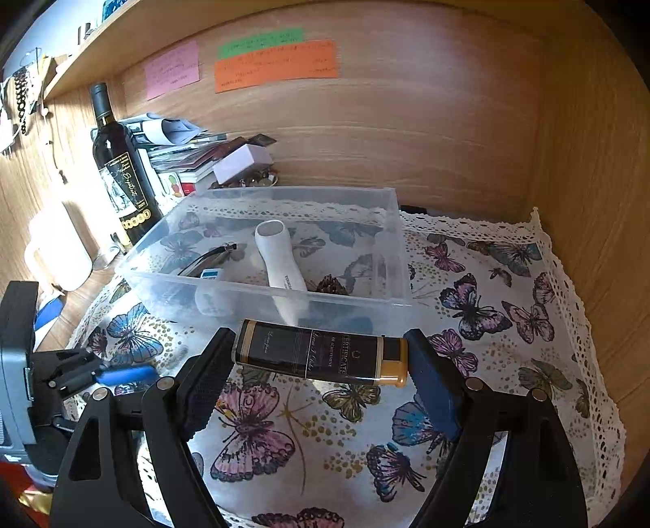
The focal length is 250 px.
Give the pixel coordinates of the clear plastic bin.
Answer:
[264,284]

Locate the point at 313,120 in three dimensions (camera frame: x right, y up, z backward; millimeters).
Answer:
(-9, 226, -334)

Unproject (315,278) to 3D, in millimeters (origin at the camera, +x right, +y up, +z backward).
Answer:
(-4, -9, -260)

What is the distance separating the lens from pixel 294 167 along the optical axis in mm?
392

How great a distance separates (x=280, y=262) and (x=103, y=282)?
1.040 ft

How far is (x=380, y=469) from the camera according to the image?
12.3cm

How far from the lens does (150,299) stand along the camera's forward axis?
0.20 meters

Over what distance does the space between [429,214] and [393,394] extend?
261 millimetres

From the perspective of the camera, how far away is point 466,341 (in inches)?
7.46

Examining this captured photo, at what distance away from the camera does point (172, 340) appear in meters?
0.21

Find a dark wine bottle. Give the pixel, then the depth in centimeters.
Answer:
(118, 162), 24.3 centimeters

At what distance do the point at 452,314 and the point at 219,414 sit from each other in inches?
8.63

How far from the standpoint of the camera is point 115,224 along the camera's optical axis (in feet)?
1.12

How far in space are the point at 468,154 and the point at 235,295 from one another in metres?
0.37

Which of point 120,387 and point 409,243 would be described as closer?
point 120,387

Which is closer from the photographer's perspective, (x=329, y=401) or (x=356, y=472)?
(x=356, y=472)

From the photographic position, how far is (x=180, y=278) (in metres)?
0.17

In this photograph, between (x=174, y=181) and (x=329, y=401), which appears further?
(x=174, y=181)

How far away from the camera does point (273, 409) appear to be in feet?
0.53

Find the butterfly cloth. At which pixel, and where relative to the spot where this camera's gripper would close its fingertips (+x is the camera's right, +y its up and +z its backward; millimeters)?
[507, 325], offset (184, -18, -62)
